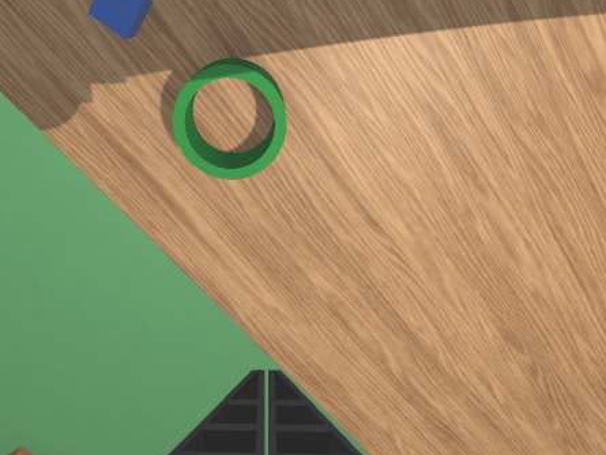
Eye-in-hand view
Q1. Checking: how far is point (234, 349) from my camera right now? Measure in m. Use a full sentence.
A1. The camera is separated from point (234, 349) by 1.570m.

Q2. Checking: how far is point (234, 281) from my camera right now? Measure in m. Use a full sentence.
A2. The camera is separated from point (234, 281) by 0.500m.

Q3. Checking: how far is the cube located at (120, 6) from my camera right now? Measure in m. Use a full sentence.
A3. The camera is separated from the cube located at (120, 6) by 0.342m.

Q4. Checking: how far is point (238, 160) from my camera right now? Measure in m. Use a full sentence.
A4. The camera is separated from point (238, 160) by 0.413m.

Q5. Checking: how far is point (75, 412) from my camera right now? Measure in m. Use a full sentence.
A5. The camera is separated from point (75, 412) by 1.662m.

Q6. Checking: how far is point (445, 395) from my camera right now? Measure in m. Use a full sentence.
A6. The camera is separated from point (445, 395) by 0.599m.

